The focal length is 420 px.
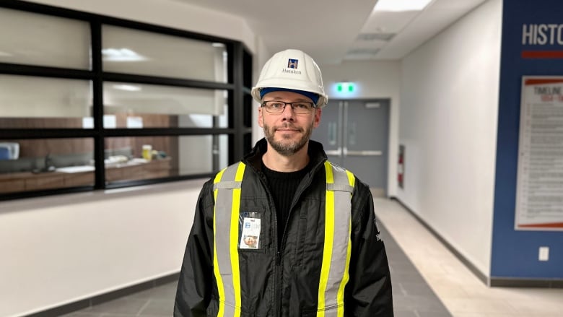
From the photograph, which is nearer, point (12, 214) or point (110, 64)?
point (12, 214)

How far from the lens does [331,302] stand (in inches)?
52.7

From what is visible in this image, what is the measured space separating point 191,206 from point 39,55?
6.01ft

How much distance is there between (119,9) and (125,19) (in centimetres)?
9

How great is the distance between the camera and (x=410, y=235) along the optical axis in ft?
19.4

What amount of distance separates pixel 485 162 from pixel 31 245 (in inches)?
157

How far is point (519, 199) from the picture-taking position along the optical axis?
12.5 ft

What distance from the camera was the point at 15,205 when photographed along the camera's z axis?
2949 mm

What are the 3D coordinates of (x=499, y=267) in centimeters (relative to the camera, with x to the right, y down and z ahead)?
(205, 102, 391)

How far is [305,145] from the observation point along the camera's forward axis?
144 cm

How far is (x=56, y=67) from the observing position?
3189 mm

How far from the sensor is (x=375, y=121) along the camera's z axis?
870 centimetres

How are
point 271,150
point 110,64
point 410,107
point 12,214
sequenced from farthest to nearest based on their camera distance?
point 410,107, point 110,64, point 12,214, point 271,150

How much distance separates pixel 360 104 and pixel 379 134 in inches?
29.3

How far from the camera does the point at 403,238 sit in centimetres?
572

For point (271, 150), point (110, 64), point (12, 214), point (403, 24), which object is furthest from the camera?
point (403, 24)

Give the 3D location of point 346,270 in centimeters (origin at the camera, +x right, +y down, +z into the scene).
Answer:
(21, 36, 136)

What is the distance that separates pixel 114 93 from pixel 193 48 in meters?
0.94

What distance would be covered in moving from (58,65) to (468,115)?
400 centimetres

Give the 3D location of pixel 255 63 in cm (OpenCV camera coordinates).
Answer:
(-33, -122, 536)

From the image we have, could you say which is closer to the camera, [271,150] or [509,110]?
[271,150]

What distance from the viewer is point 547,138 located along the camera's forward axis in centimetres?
373

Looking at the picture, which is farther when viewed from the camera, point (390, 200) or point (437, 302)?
point (390, 200)
